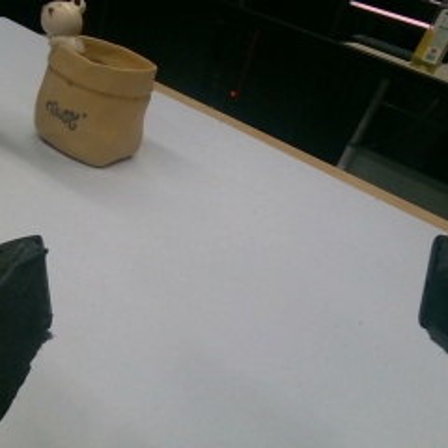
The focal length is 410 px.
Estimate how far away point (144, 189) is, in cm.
30.6
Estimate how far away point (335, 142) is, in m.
1.649
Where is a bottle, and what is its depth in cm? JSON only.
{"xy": [439, 32], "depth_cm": 109.2}
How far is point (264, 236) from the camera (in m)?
0.297
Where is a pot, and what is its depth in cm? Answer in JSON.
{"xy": [90, 103], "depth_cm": 28.4}
